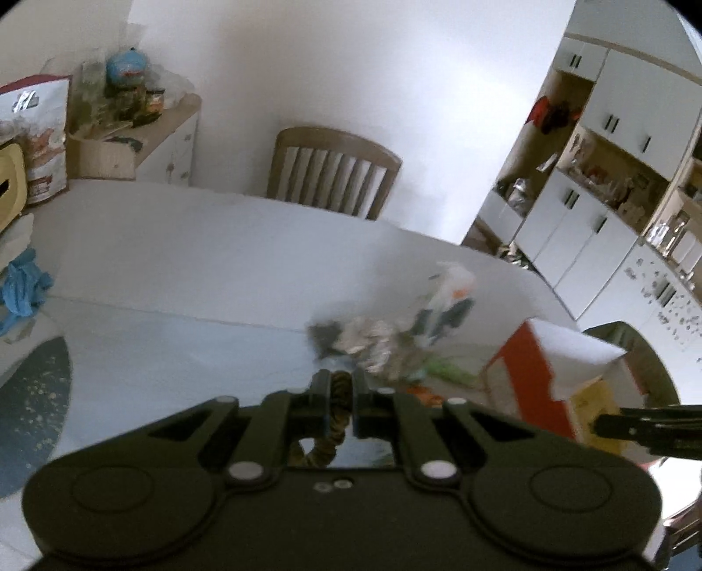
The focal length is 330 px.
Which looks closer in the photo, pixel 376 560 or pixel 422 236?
pixel 376 560

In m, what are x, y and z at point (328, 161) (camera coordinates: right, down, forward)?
(-0.055, -0.470, 1.035)

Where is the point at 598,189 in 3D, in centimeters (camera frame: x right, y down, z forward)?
(192.5, -86.0, 184.5)

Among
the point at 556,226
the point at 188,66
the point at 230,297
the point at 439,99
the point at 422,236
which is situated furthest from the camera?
the point at 556,226

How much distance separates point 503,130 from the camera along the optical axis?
3.467 ft

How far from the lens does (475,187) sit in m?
1.232

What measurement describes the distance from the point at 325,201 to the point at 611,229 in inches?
79.27

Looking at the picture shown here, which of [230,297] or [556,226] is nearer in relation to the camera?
[230,297]

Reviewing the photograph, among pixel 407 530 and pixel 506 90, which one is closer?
pixel 407 530

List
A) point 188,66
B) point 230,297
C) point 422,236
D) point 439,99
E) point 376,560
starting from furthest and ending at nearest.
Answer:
point 439,99 → point 188,66 → point 422,236 → point 230,297 → point 376,560

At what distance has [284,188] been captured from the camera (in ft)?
3.727

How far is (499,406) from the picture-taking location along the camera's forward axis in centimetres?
34.5

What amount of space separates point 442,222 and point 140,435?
1.410 m

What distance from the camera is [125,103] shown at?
1.978 feet

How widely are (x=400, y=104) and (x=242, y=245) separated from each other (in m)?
0.893

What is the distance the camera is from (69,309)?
0.873ft

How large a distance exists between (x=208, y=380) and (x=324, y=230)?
13.27 inches

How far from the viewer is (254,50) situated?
808 mm

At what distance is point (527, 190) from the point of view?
2.384m

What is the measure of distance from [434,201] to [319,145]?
545 mm

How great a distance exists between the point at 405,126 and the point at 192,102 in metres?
0.742

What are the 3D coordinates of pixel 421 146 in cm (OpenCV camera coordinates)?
(28.7, -58.4, 111.5)

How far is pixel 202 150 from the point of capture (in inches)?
40.59
